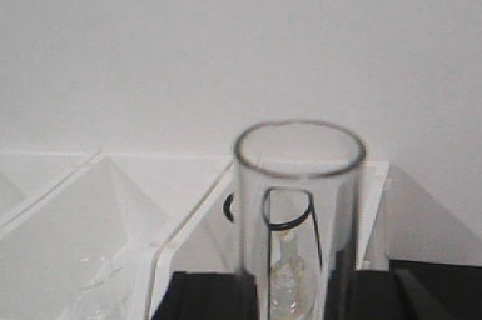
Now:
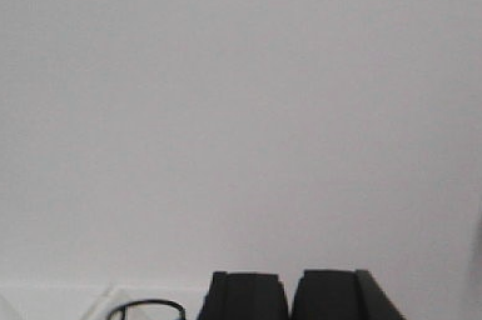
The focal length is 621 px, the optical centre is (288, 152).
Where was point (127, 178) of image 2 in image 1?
[243, 23]
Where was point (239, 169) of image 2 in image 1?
[390, 3]
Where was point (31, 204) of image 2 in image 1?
[136, 60]
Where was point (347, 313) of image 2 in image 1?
on the gripper
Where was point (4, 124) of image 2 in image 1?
out of view
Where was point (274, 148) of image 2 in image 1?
out of view
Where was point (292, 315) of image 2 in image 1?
on the gripper
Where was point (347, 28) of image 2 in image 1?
out of view
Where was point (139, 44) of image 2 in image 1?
out of view
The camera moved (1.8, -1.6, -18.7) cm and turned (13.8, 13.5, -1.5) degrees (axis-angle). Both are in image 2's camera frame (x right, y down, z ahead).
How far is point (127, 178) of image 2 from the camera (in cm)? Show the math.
Same point in image 1: (243, 23)
Lens distortion: small
Corrected for the turn = (243, 23) rotated by (-13.8, -13.5, 1.5) degrees = (94, 170)
Disparity in x = 94 − 127 = -33 px
Pixels from centre = 94 − 288 = -194 px
Depth = (focal length × move right − pixels from centre × move ahead) / disparity = (621 × 1.8 − (-194) × (-18.7)) / (-33) = (1117.8 − 3627.8) / (-33) = -2510 / (-33) = 76.1 cm
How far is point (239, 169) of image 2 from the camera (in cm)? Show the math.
Same point in image 1: (390, 3)
Lens distortion: small
Corrected for the turn = (390, 3) rotated by (-13.8, -13.5, 1.5) degrees = (243, 157)
Disparity in y = 157 − 169 = -12 px
Pixels from centre = 157 − 152 = 5 px
Depth = (focal length × move down − pixels from centre × move ahead) / disparity = (621 × (-1.6) − 5 × (-18.7)) / (-12) = (-993.6 − (-93.5)) / (-12) = -900.1 / (-12) = 75.0 cm
